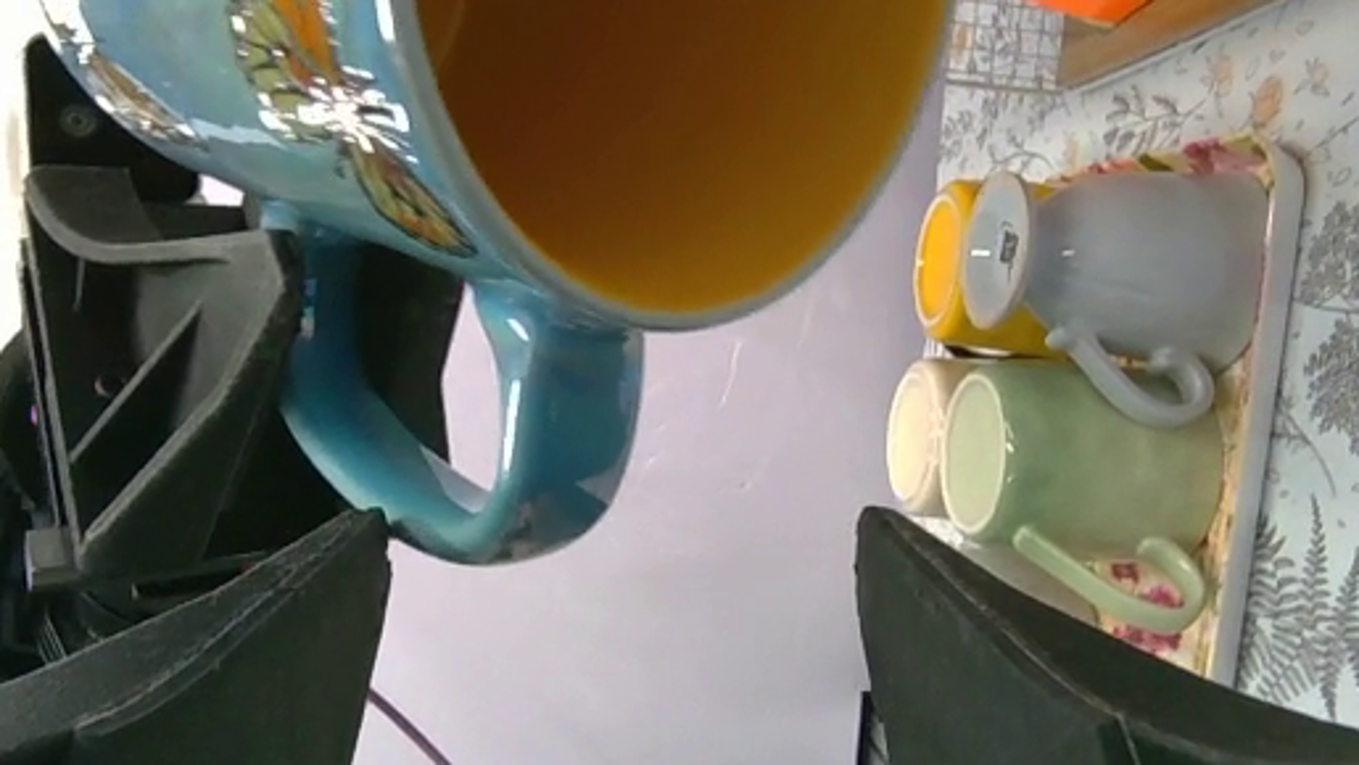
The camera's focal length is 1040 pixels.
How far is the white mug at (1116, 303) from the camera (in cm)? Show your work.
Physical size ~ 9.4 cm
Endpoints: (1116, 172), (1116, 404)
Apparent size = 404 - 172 = 232 px
Depth = focal length * physical size / apparent size = 1040 * 9.4 / 232 = 42.1 cm
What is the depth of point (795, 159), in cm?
12.8
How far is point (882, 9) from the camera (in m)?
0.12
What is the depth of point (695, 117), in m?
0.14
